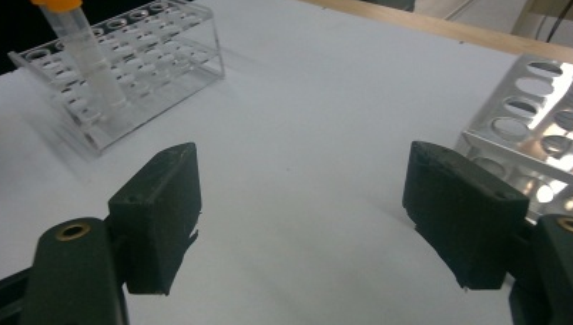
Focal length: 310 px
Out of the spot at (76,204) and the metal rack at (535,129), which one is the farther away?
the spot at (76,204)
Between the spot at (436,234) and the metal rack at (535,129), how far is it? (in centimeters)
approx. 11.5 cm
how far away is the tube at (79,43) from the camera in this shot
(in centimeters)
approx. 22.3 cm
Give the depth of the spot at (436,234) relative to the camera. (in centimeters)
approx. 8.8 cm
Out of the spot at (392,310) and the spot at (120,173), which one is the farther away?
the spot at (120,173)
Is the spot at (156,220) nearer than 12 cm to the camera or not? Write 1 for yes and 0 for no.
1
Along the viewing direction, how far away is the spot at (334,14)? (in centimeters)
approx. 44.7 cm
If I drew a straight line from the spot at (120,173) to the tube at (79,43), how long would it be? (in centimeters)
approx. 10.1 cm
